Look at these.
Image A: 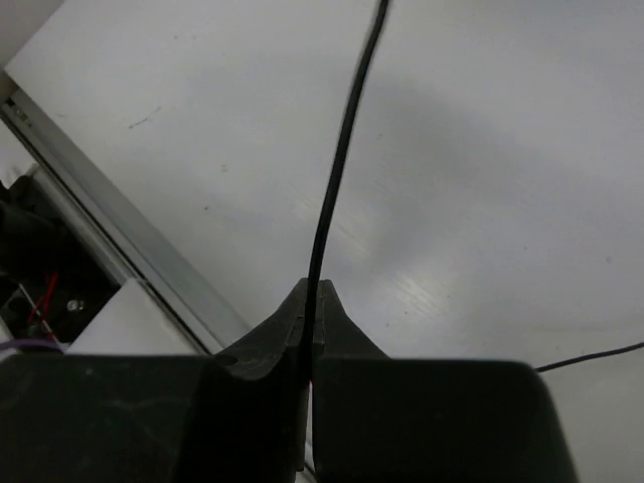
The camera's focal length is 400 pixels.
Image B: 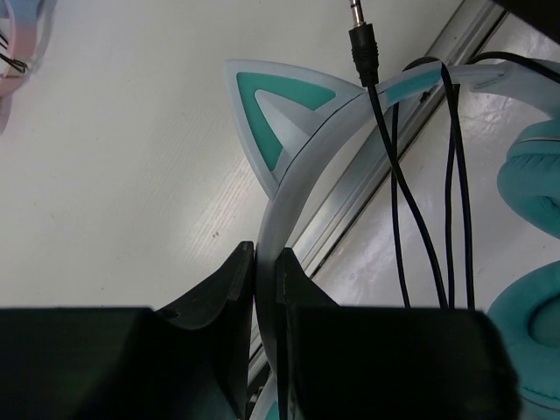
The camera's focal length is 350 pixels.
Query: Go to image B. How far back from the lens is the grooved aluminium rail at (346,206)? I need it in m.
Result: The camera is 0.392 metres from the grooved aluminium rail at (346,206).
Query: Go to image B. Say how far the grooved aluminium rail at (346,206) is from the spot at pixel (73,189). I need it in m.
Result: 0.329 metres
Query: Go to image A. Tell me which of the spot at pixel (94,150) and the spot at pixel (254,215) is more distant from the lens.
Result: The spot at pixel (94,150), it's more distant.
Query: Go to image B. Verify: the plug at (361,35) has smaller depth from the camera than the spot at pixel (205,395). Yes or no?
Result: no
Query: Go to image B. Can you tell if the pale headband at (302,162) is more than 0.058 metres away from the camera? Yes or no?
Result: yes
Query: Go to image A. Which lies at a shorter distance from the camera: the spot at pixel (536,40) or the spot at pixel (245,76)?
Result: The spot at pixel (536,40) is the nearer one.
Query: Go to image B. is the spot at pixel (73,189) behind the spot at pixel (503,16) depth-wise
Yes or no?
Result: yes
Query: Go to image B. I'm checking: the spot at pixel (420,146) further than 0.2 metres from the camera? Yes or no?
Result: yes
